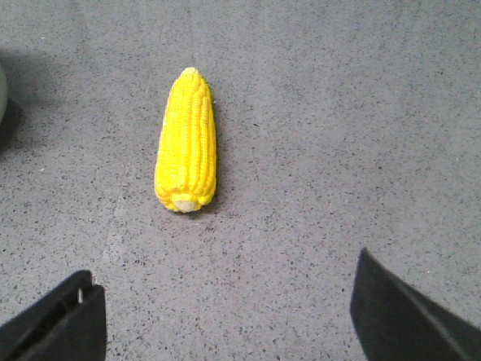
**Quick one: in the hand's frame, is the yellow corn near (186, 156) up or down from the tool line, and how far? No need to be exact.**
Move the gripper 2 centimetres down.

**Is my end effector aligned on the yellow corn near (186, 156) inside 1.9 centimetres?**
No.

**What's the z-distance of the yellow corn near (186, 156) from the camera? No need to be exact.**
Close to 33 centimetres.

